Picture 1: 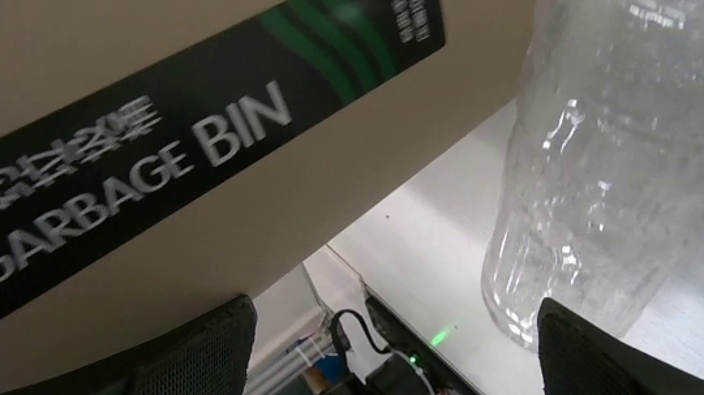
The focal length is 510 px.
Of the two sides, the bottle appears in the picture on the right.
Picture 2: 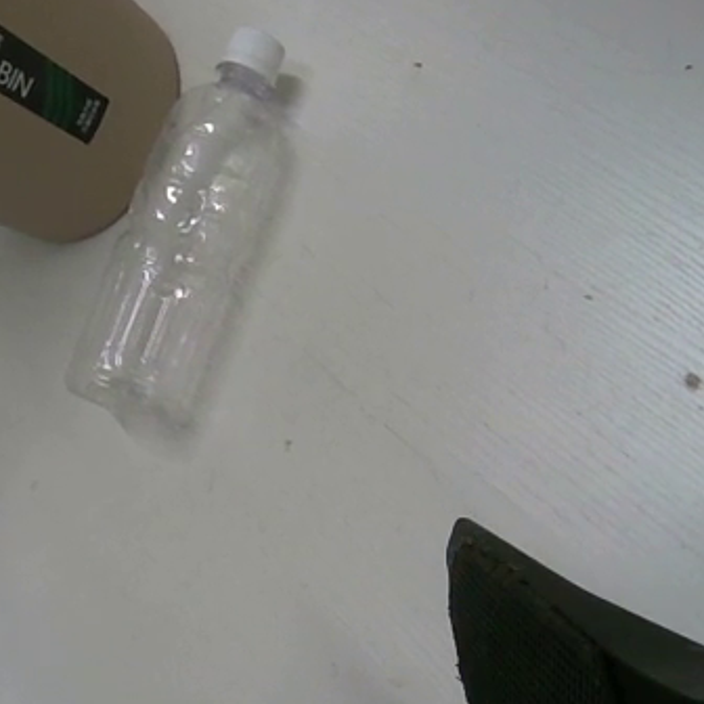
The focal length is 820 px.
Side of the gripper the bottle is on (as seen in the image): left
